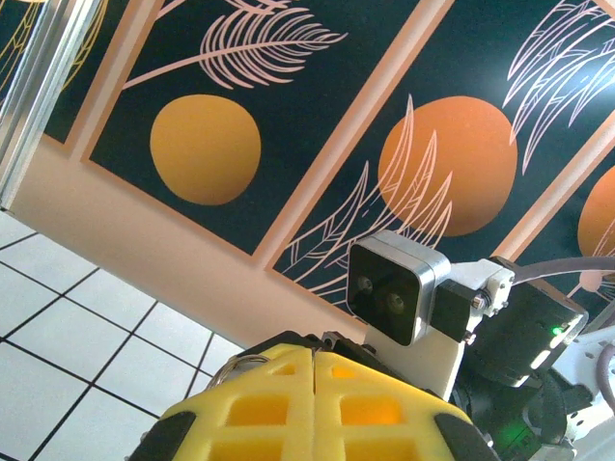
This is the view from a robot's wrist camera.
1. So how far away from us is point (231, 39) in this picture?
56.4 cm
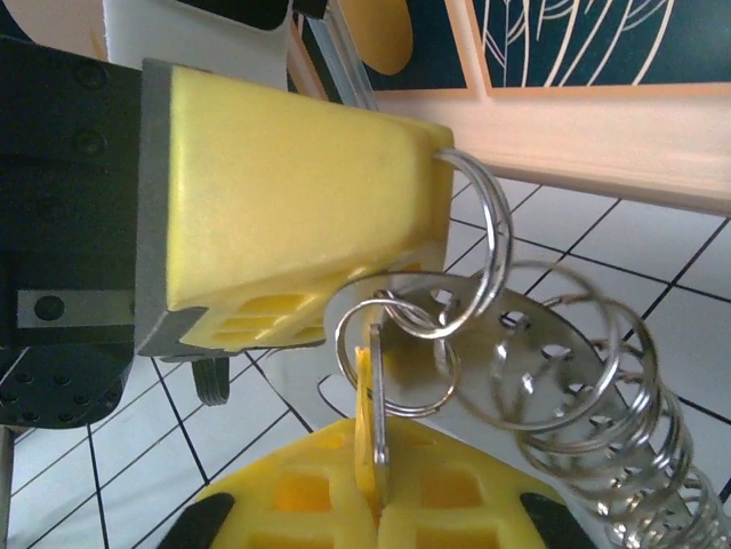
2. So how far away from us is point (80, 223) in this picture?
10.2 cm
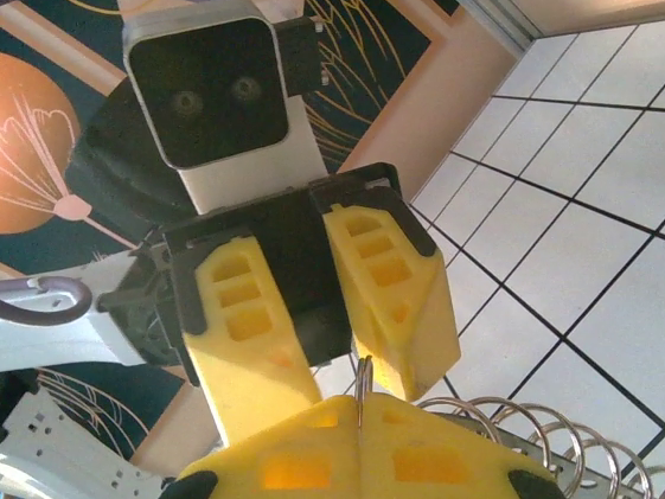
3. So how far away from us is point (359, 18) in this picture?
68.2 cm
